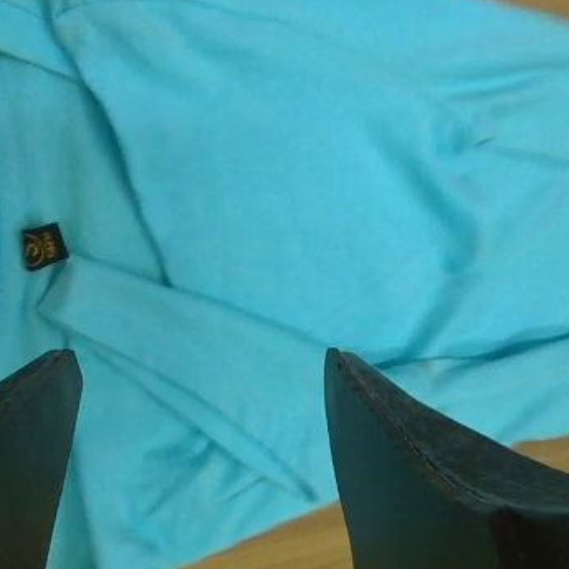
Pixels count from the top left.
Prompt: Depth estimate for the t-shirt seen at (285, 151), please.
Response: Looks like 290 millimeters.

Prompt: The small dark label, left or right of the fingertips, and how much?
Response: My estimate is 64 millimeters left.

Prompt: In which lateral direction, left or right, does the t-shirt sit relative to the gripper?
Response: Right, no doubt.

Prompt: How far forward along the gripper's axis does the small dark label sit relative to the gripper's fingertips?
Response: Something like 90 millimeters.

